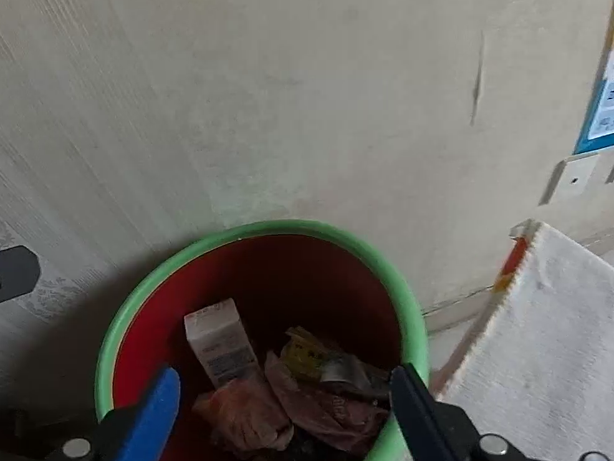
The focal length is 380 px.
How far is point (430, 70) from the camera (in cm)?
26.2
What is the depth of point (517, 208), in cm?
46.0
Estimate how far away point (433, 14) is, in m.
0.220
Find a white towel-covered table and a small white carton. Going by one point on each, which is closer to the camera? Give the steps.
White towel-covered table: pixel (600, 380), depth ≈ 21.1 cm
Small white carton: pixel (220, 342), depth ≈ 34.1 cm
Comparison: 21.1 < 34.1
Closer to the camera: white towel-covered table
